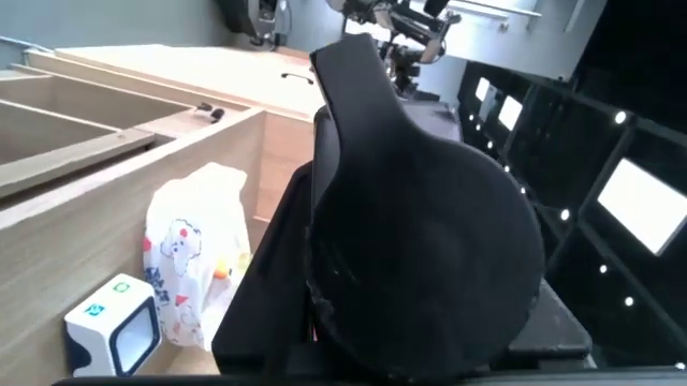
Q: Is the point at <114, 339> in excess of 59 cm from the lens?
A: No
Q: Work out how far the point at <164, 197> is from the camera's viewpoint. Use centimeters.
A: 49.9
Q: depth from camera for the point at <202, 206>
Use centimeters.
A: 50.2
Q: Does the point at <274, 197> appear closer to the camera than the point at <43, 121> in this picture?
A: No
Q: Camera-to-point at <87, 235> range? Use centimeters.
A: 39.4
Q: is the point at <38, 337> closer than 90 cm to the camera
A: Yes
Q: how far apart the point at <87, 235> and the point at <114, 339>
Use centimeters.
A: 12.9
